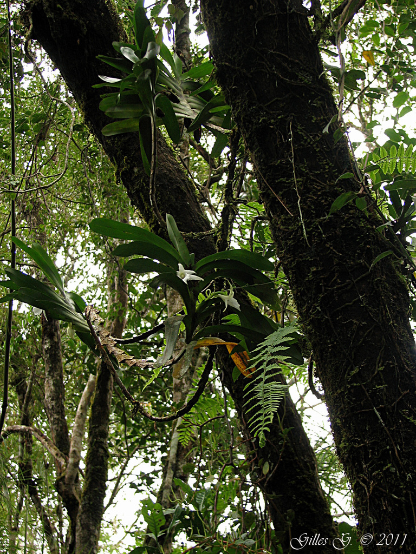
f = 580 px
Depth estimate for the small green leaf at (x=238, y=257), please. [m] Answer in JSON.
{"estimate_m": 1.064}

does the yellowed leaf at (x=235, y=356) sit further than 0.8 metres away from the lens
Answer in JSON.
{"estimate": true}

0.5 metres — is the green strap-shaped leaf at (x=131, y=234) closer than that to the camera? Answer in JSON.
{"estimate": false}

